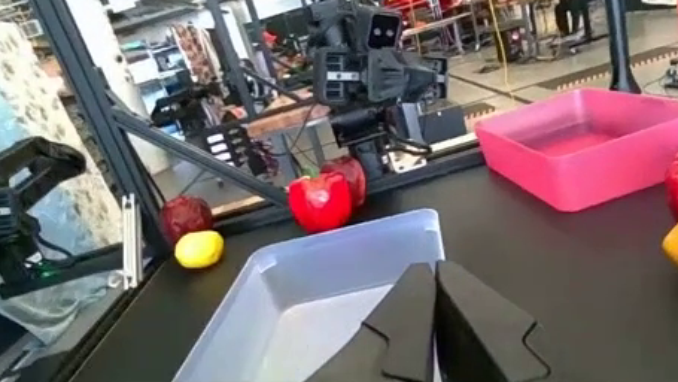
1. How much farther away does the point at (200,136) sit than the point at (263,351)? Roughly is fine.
~2.1 meters.
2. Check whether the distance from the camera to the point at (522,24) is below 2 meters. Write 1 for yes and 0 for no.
0
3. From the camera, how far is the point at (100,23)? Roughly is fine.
~4.7 meters.
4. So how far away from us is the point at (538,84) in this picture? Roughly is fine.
~4.2 meters.
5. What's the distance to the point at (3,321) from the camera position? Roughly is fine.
~2.9 meters.
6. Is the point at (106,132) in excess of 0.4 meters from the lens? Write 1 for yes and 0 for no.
1
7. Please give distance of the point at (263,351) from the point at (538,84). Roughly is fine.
~4.4 meters.
